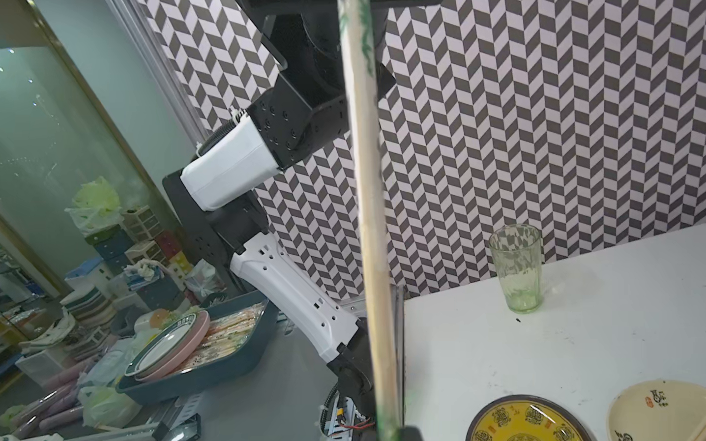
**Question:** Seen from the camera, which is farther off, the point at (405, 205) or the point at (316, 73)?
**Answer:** The point at (405, 205).

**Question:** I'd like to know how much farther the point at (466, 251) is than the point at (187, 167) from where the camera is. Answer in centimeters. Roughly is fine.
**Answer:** 31 centimetres.

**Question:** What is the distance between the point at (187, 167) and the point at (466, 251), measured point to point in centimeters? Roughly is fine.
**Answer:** 56 centimetres.

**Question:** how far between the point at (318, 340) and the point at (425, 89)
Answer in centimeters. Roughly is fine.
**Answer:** 44 centimetres.

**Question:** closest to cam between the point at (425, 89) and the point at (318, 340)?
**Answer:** The point at (318, 340).

